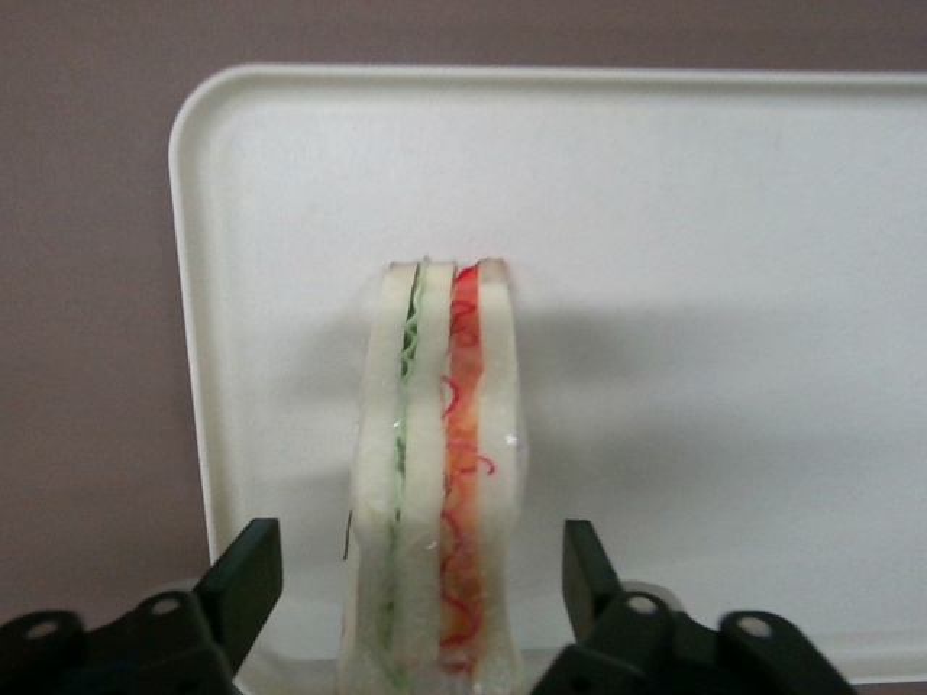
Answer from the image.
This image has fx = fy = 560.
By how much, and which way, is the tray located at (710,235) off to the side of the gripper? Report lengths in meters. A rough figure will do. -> Right 0.11 meters
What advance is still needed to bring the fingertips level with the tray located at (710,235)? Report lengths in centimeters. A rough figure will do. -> 8 centimeters
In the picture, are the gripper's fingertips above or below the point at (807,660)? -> Above
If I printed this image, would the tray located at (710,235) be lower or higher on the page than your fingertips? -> Higher
